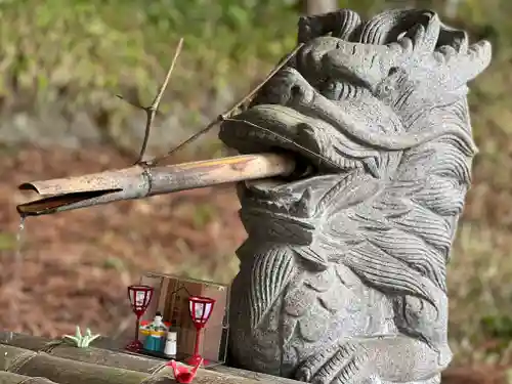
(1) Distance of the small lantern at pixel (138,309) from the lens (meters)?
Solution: 1.931 m
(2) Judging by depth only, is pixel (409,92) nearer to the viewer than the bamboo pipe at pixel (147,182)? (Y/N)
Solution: N
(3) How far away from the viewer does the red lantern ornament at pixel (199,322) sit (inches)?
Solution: 73.1 in
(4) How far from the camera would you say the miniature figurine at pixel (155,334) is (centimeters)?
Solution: 190.7 cm
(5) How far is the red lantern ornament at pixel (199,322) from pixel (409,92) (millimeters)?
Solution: 482 mm
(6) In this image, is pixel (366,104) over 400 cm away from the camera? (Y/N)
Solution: N
